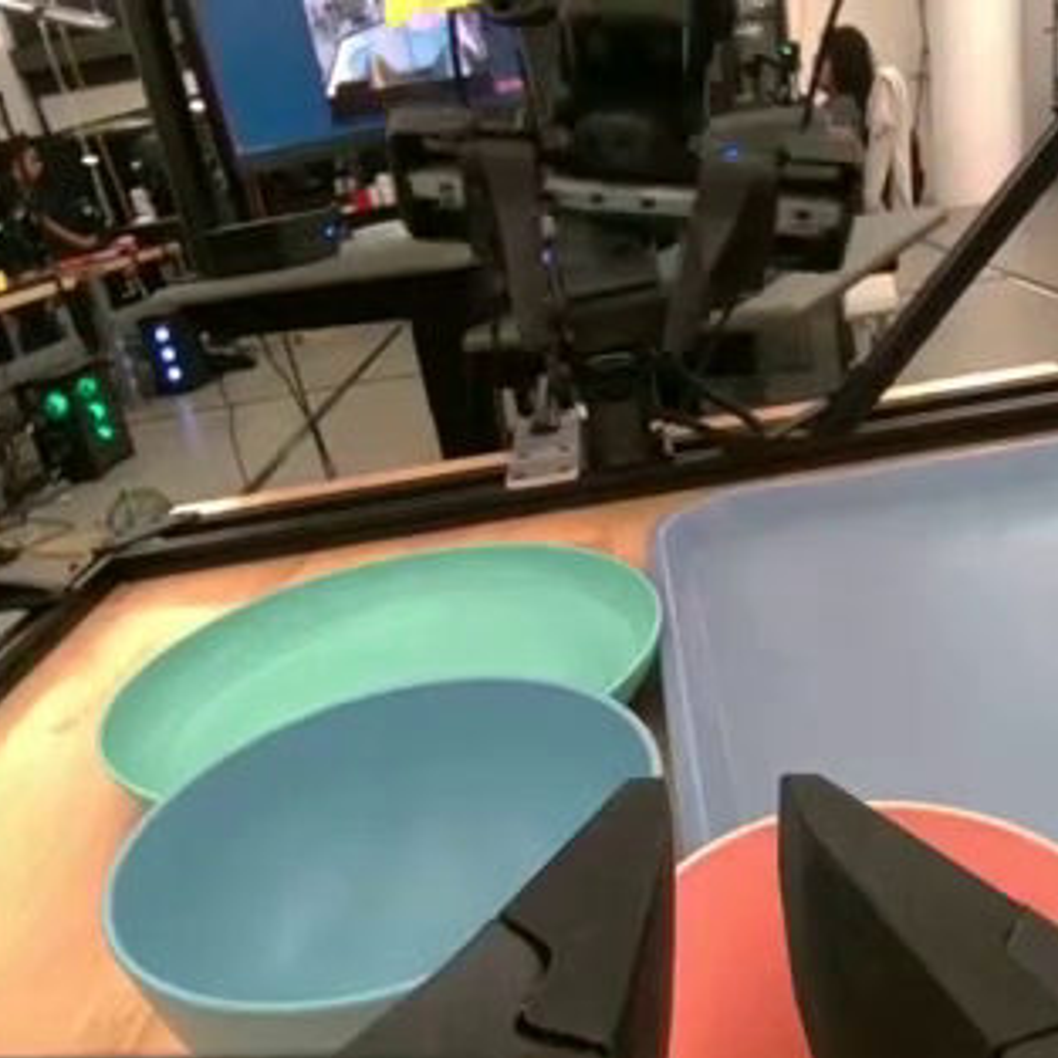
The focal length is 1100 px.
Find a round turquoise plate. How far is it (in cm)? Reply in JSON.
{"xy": [485, 610], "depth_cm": 60.8}
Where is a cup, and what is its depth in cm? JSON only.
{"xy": [731, 1042], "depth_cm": 21.6}
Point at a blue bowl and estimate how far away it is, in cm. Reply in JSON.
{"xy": [319, 867], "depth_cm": 37.3}
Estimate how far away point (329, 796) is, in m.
0.376
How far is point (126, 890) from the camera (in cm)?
29.7
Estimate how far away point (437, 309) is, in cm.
116.6
